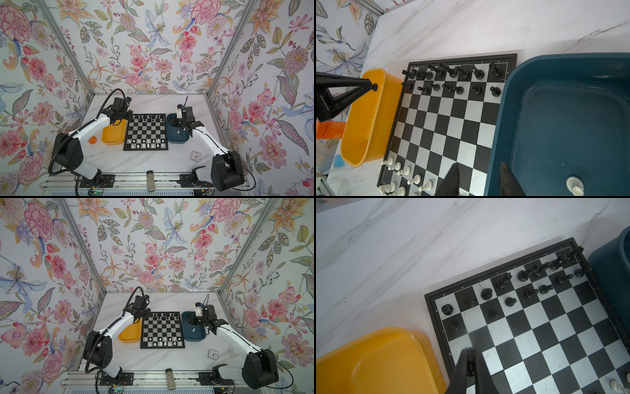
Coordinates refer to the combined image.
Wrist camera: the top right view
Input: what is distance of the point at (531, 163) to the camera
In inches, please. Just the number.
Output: 7.9
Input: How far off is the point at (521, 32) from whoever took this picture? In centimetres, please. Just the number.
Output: 25.6
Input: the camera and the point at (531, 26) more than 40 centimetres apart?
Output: no
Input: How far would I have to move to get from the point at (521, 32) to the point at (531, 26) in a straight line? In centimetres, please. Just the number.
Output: 2.0
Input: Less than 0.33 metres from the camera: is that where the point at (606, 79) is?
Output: yes
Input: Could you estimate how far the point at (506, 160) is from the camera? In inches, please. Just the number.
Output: 7.9
